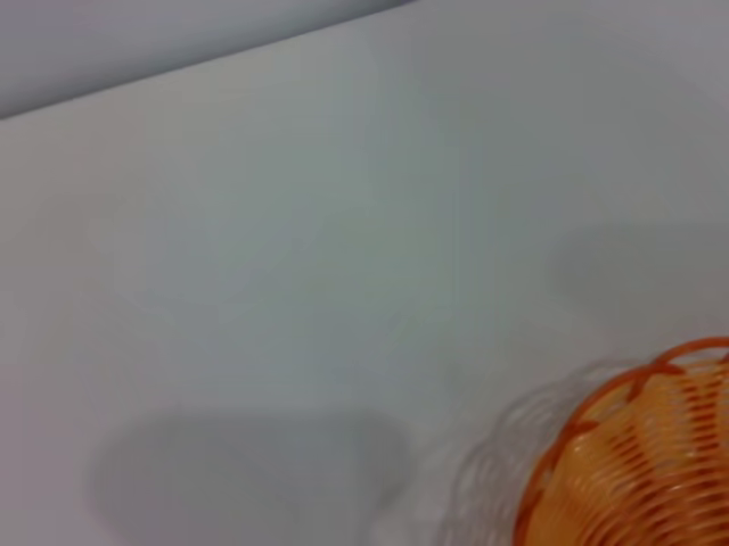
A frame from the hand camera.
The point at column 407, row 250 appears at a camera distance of 27.3 cm.
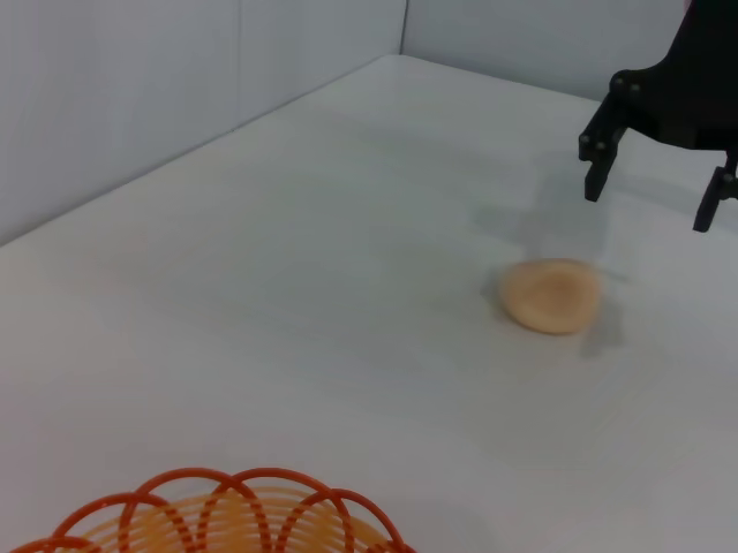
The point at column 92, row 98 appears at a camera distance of 46.7 cm.
